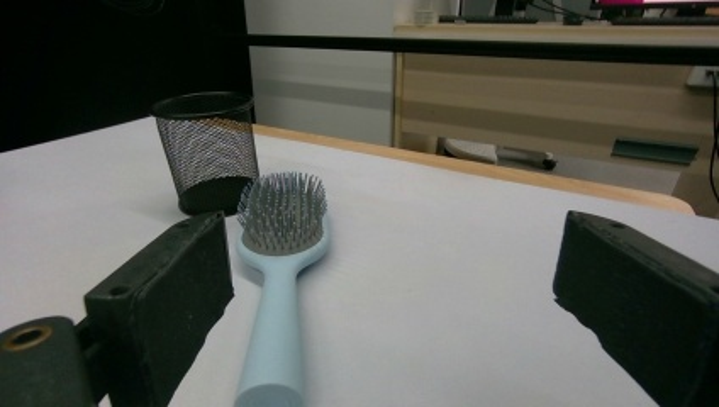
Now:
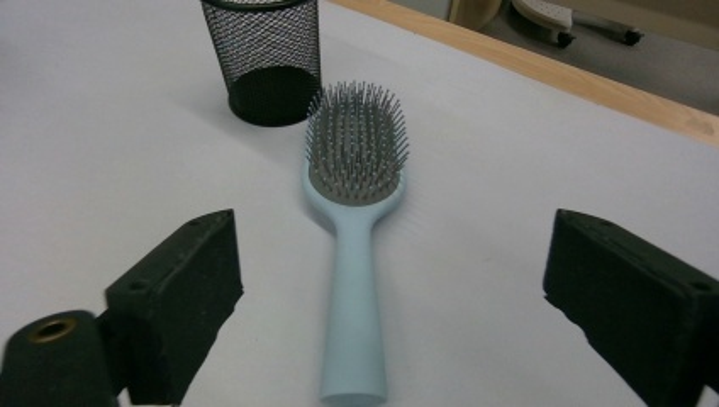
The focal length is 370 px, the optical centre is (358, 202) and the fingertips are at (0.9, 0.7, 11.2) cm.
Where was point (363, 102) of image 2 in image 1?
[289, 183]
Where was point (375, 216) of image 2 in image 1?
[301, 263]
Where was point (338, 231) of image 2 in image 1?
[265, 276]
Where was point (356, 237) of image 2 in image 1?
[280, 277]
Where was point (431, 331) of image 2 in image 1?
[356, 351]
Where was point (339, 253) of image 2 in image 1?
[264, 291]
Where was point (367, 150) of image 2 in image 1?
[292, 213]
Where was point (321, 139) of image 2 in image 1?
[251, 210]
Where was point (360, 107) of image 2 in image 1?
[286, 186]
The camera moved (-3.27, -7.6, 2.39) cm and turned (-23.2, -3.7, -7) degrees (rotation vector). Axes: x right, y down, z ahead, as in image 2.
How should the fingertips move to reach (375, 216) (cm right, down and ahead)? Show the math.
Same point in image 1: (301, 263)
Lens distortion: small
Without the rotation = (301, 263) rotated by (23.2, 3.7, 7) degrees = (327, 105)
Shift in y = 105 − 216 = -111 px
Pixels from centre = 105 − 202 = -97 px
Depth = (focal length × move down − pixels from centre × move ahead) / shift = (370 × (-7.6) − (-97) × 2.39) / (-111) = (-2812 − (-231.83)) / (-111) = -2580.17 / (-111) = 23.2 cm
Right of the camera = (x − centre x) × depth / focal length = (375 − 358) × 23.2 / 370 = 1.1 cm
Down from the camera = (y − centre y) × depth / focal length = (216 − 202) × 23.2 / 370 = 0.9 cm
Offset = (right, down, depth) − fingertips = (1.1, 0.9, 23.2) − (0.9, 0.7, 11.2) = (0.2, 0.2, 12.0) cm
Between the fingers? no
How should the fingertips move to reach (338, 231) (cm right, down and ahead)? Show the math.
Same point in image 1: (265, 276)
Lens distortion: small
Without the rotation = (265, 276) rotated by (23.2, 3.7, 7) degrees = (291, 114)
Shift in y = 114 − 231 = -117 px
Pixels from centre = 114 − 202 = -88 px
Depth = (focal length × move down − pixels from centre × move ahead) / shift = (370 × (-7.6) − (-88) × 2.39) / (-117) = (-2812 − (-210.32)) / (-117) = -2601.68 / (-117) = 22.2 cm
Right of the camera = (x − centre x) × depth / focal length = (338 − 358) × 22.2 / 370 = -1.2 cm
Down from the camera = (y − centre y) × depth / focal length = (231 − 202) × 22.2 / 370 = 1.7 cm
Offset = (right, down, depth) − fingertips = (-1.2, 1.7, 22.2) − (0.9, 0.7, 11.2) = (-2.1, 1.0, 11.0) cm
Between the fingers? no
